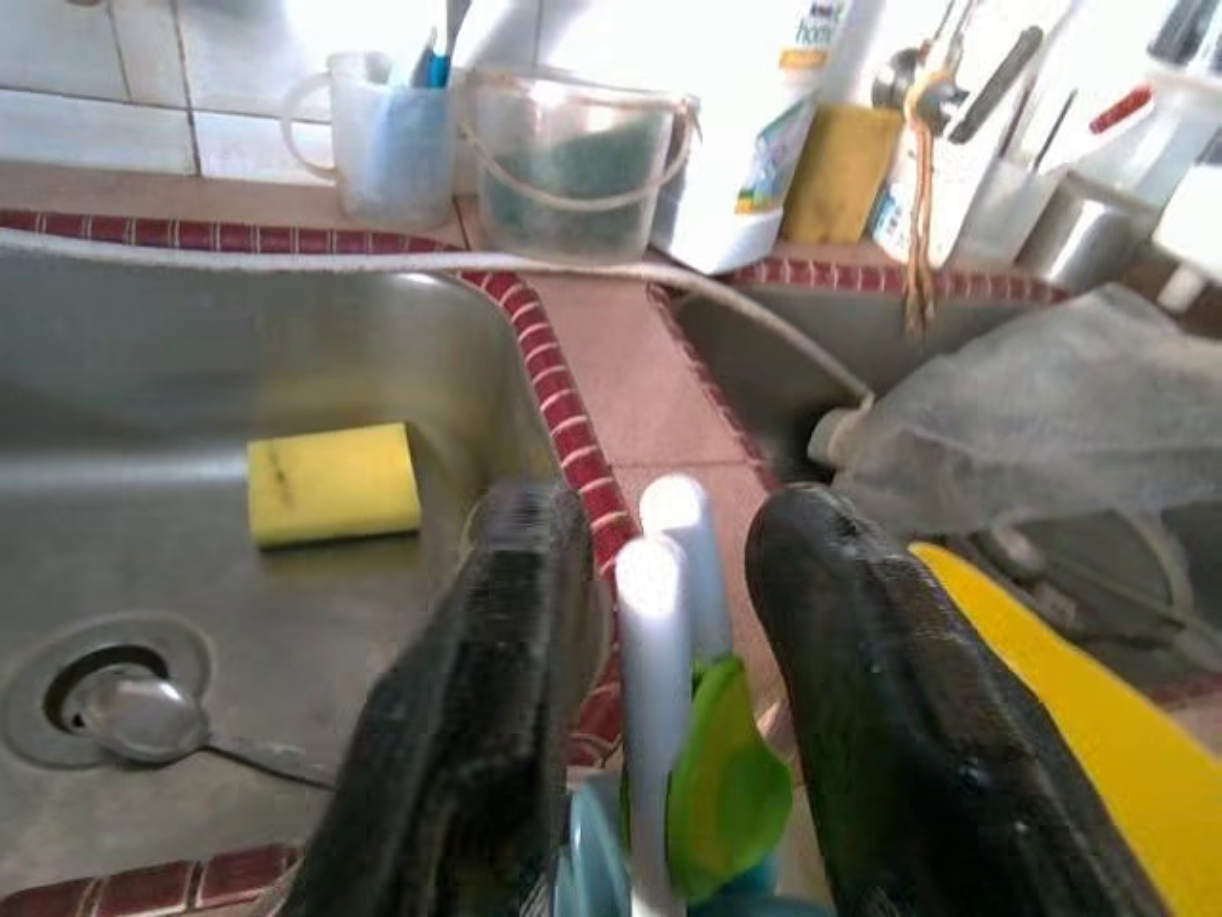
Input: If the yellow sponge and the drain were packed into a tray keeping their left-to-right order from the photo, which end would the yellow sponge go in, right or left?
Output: right
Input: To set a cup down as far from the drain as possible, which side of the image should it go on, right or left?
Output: right
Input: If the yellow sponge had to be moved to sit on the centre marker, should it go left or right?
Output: right
